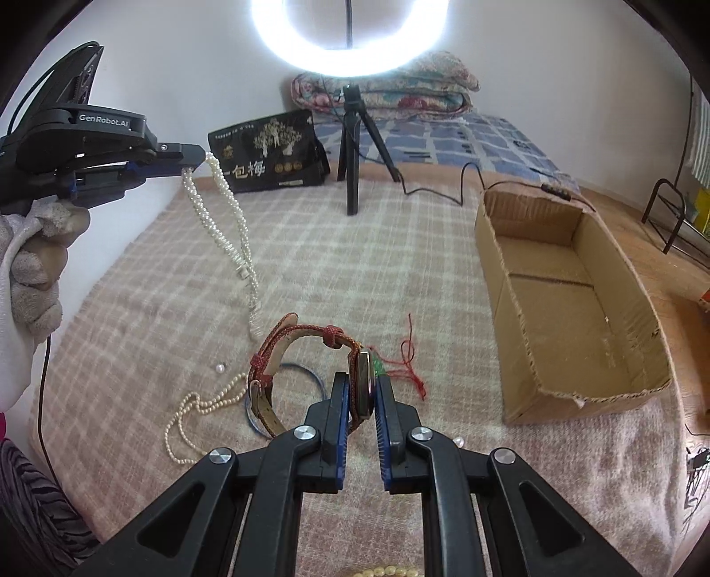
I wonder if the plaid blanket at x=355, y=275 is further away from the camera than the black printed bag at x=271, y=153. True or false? False.
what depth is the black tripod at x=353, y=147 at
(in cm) 35.2cm.
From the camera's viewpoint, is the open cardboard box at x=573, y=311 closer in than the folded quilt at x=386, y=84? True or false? True.
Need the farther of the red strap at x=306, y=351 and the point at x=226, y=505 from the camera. The red strap at x=306, y=351.
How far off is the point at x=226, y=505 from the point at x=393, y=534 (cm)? 14.8cm.
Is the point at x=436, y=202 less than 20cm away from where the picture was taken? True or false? False.
